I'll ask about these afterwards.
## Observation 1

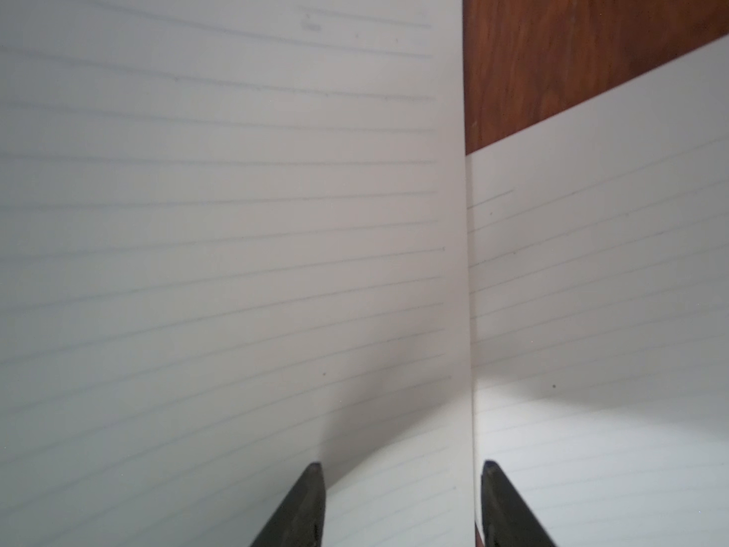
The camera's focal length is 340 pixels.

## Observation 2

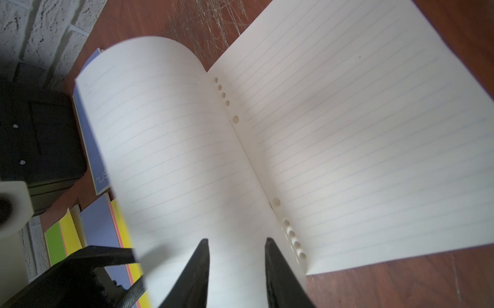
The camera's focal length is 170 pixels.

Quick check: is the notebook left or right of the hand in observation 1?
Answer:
left
